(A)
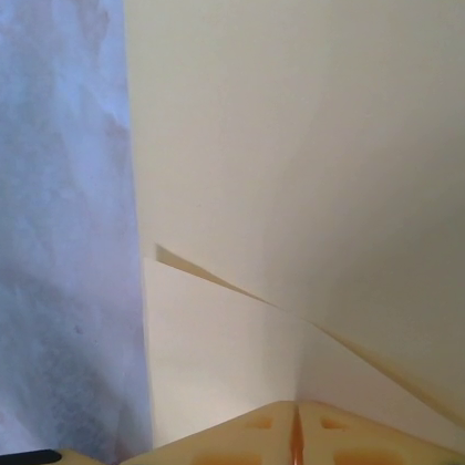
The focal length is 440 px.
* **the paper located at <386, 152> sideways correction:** 1.3 centimeters right.
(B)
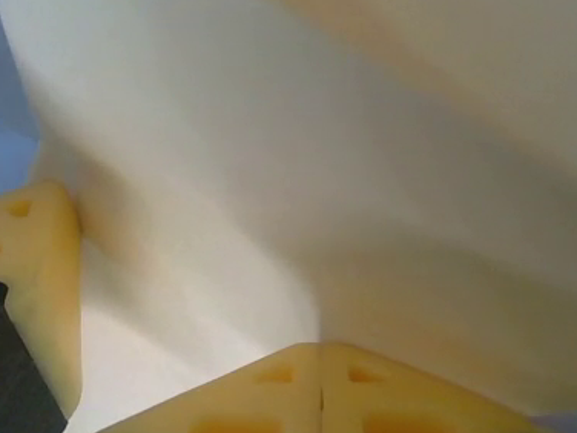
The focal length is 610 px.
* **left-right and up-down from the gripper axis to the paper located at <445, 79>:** 1.3 centimeters right, 4.9 centimeters up.
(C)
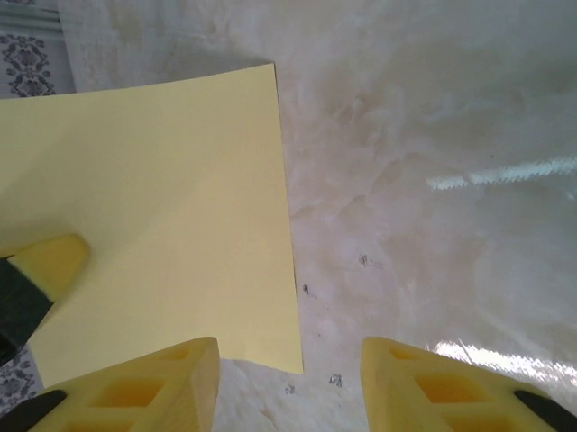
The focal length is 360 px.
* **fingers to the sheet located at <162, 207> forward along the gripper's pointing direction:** 13.8 centimeters.
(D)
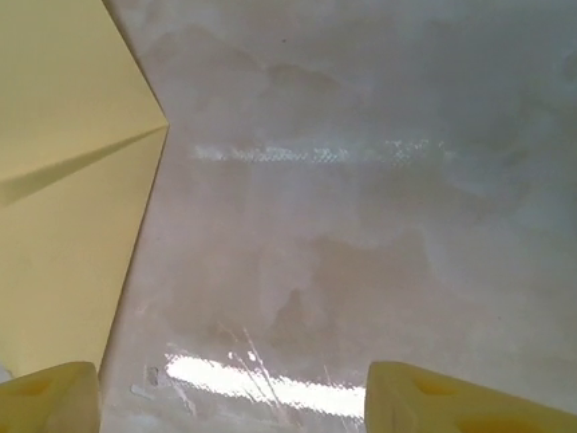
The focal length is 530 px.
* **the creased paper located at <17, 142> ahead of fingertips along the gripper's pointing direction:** 11.5 centimeters.
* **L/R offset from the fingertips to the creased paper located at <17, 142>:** 7.9 centimeters left.
